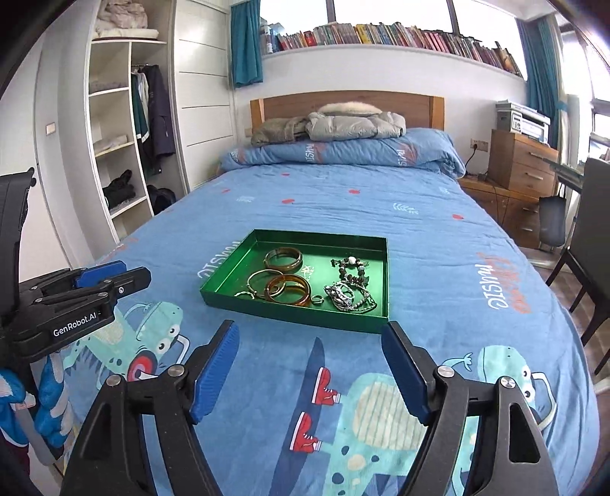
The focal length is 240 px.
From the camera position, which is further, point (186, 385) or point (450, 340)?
point (450, 340)

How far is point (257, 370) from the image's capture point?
276 mm

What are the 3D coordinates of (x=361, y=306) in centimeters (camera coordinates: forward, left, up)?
(35.7, -8.0, -7.3)

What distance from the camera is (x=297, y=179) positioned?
1047 mm

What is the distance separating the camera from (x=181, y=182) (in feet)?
4.872

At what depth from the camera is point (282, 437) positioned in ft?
0.662

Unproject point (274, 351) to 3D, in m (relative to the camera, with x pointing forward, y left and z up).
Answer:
(0.299, 0.048, -0.122)

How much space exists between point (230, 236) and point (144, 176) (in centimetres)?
115.4

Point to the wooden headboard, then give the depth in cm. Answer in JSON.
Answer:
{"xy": [406, 104], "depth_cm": 136.5}

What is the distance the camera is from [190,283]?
431 millimetres

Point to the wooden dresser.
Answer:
[522,160]

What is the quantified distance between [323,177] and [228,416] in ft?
3.346

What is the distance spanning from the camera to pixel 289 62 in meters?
1.429

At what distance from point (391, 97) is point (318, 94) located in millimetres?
561

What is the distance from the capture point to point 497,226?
60.6 cm

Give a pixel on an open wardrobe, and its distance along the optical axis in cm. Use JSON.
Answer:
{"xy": [126, 145], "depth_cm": 95.3}

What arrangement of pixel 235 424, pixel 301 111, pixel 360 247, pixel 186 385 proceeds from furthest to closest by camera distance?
pixel 301 111 → pixel 360 247 → pixel 235 424 → pixel 186 385

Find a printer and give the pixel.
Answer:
(522,120)

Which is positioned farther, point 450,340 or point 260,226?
point 260,226

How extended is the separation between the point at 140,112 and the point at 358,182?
1.431m

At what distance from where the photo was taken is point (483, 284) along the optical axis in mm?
367
